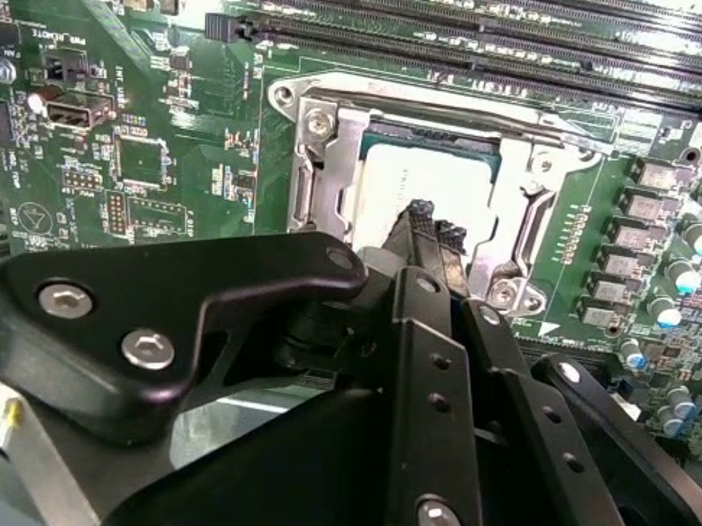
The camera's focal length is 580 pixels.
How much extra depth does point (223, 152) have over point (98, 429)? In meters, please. 0.118 meters
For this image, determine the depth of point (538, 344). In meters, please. 0.209 meters
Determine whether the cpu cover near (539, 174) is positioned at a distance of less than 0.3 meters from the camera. yes
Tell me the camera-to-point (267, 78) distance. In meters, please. 0.175 meters
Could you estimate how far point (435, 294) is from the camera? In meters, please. 0.118 meters
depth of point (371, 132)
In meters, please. 0.174 meters
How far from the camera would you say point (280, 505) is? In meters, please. 0.065 meters
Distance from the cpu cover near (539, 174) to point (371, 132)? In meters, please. 0.053 meters
